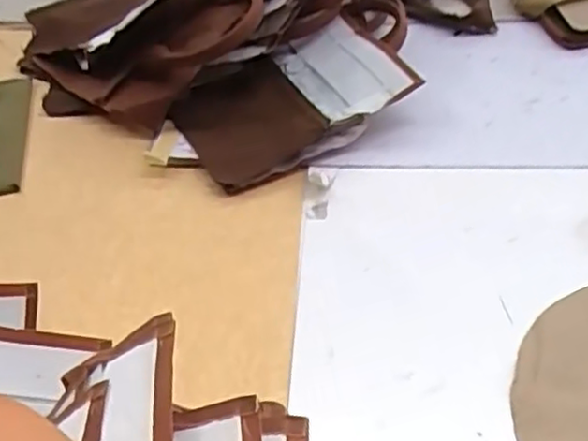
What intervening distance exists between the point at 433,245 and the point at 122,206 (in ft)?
0.898

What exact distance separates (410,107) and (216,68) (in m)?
0.197

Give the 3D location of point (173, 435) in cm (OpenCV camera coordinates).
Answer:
(-5.3, 9.4, 29.7)

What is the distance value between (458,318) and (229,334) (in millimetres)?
166

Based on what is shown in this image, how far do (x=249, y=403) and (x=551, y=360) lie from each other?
249 millimetres

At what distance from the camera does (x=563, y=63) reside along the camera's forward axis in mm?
684

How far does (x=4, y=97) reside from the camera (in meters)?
0.724

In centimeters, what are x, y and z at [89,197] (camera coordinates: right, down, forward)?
(-18.6, -2.1, 60.7)

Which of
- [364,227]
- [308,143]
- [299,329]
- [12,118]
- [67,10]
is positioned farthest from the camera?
[67,10]

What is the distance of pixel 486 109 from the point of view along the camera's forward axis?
2.112ft

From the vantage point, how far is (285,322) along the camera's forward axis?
496 millimetres

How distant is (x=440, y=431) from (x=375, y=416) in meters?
0.042

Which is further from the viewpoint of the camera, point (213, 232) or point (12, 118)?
point (12, 118)

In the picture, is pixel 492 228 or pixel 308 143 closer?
pixel 492 228

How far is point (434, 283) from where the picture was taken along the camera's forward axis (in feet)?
1.637

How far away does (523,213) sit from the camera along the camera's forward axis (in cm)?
54.8

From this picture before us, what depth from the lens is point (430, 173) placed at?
59.6 centimetres

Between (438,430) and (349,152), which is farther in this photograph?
(349,152)

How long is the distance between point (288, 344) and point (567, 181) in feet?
0.938

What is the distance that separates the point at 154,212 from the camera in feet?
1.935

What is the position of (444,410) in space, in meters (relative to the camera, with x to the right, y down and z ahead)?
(0.098, 0.123, 0.440)

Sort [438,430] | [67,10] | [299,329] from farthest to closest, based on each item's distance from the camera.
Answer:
[67,10] > [299,329] > [438,430]

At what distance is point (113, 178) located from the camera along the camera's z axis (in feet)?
2.044
